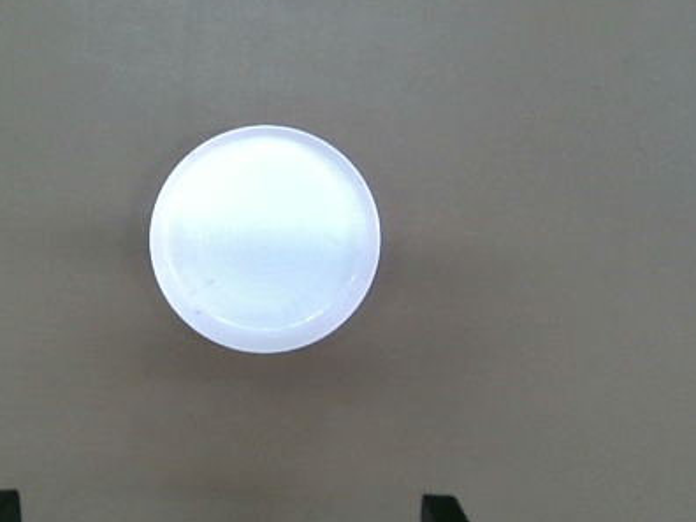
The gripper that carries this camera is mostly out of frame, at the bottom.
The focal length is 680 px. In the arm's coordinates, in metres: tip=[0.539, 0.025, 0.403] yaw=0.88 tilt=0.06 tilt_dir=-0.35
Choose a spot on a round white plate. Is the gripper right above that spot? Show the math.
Round white plate: pixel (264, 225)
Spot straight below the gripper: (242, 249)
Offset right in the picture: about 0.018 m
Offset up in the picture: about 0.019 m
Picture right, in the arm's axes = (cos(yaw), sin(yaw)) = (cos(0.88), sin(0.88)) = (0.637, 0.771)
Picture up, in the arm's axes = (-sin(yaw), cos(yaw)) = (-0.771, 0.637)
Move = offset right * picture right + offset up * picture up = 0.018 * (0.637, 0.771) + 0.019 * (-0.771, 0.637) = (-0.003, 0.026) m
New position = tip + move = (0.539, 0.025) + (-0.003, 0.026) = (0.536, 0.051) m
Length of the move = sqrt((-0.003)^2 + 0.026^2) = 0.026 m
Lined up (within 0.02 m)? 0.026 >= 0.02, so no
